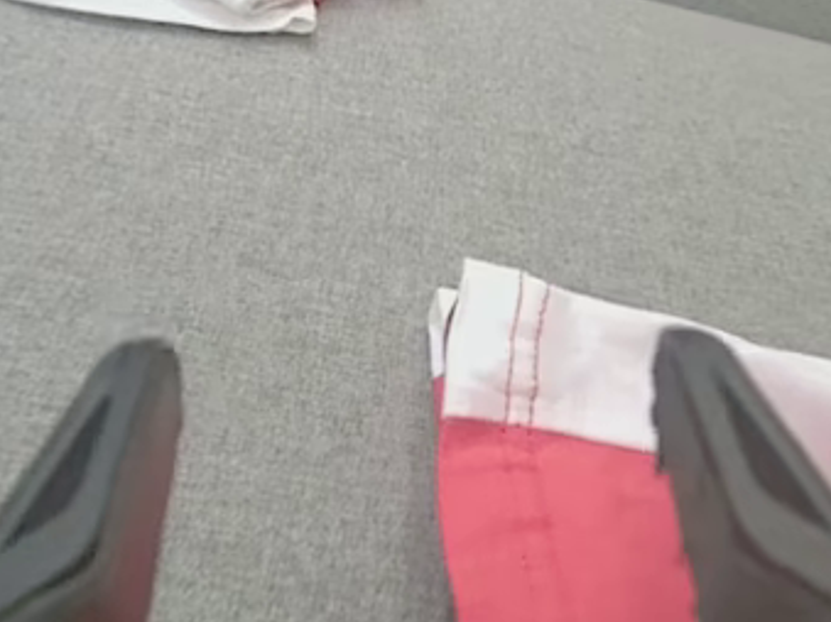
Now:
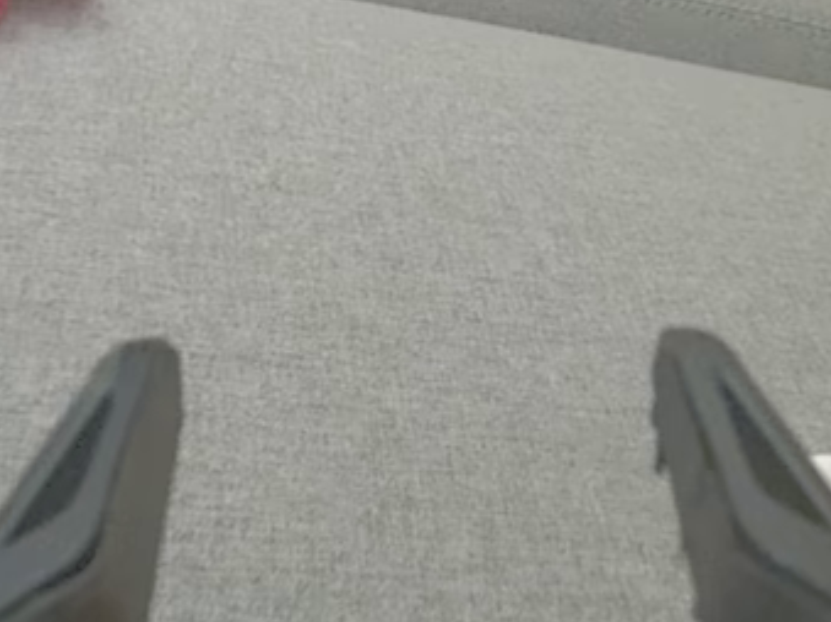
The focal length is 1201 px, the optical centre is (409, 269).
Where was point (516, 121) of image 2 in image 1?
[795, 110]
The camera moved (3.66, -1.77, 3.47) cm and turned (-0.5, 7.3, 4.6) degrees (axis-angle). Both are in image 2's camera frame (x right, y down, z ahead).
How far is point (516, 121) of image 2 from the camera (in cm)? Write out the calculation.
Same point in image 1: (795, 110)
Lens distortion: small
With the camera's turn undone = (795, 110) rotated by (0.5, -7.3, -4.6) degrees = (619, 81)
Shift in x = 619 − 516 = 103 px
Pixels from centre = 619 − 409 = 210 px
Depth = (focal length × move right − pixels from centre × move ahead) ÷ shift = (1201 × 3.66 − 210 × 3.47) ÷ 103 = (4395.66 − 728.7) ÷ 103 = 3666.96 ÷ 103 = 35.6 cm
